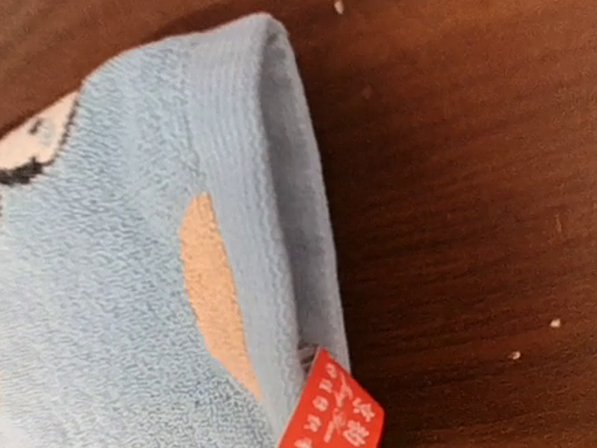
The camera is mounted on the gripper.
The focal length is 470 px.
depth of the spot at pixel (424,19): 9cm
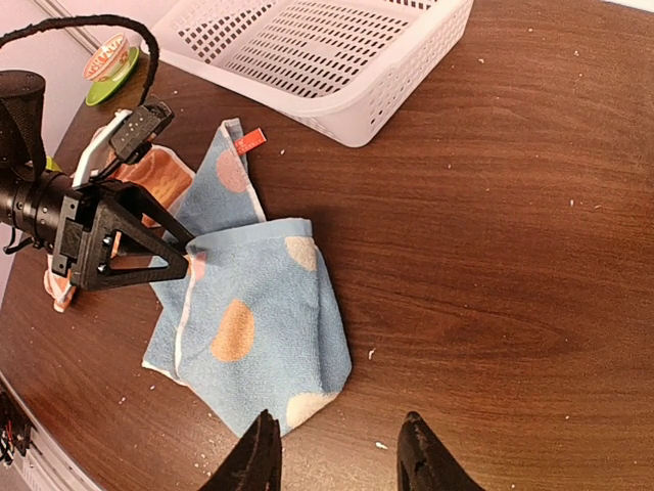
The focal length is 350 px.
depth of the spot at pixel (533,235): 23cm
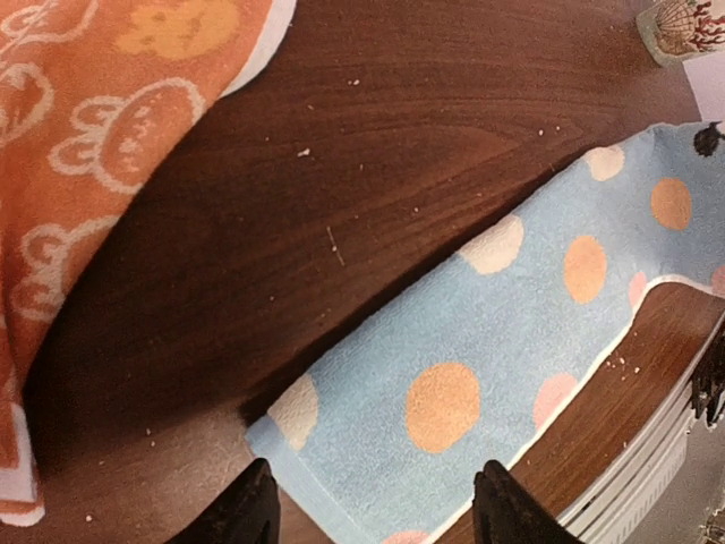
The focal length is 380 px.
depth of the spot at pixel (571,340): 22cm
